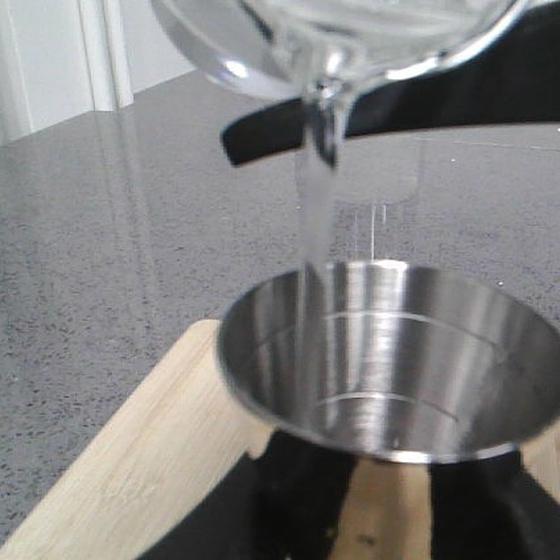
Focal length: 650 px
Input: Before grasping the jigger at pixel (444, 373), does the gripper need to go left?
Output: No
